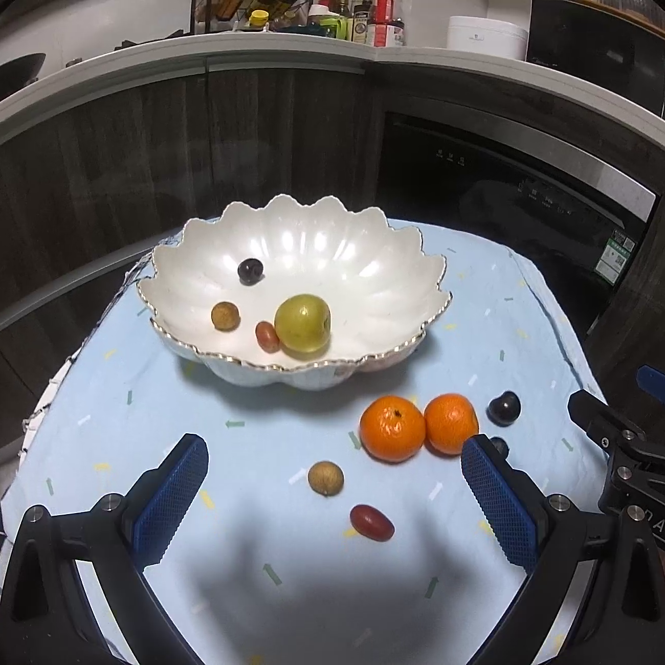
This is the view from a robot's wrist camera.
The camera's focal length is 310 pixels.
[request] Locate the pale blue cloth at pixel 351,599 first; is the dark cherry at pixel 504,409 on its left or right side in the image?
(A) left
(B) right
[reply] B
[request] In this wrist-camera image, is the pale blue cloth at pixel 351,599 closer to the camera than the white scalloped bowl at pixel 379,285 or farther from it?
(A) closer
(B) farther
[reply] A
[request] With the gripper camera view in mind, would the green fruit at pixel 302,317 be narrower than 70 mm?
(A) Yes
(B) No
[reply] A
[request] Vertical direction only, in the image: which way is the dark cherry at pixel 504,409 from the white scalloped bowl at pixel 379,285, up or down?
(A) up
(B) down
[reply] B
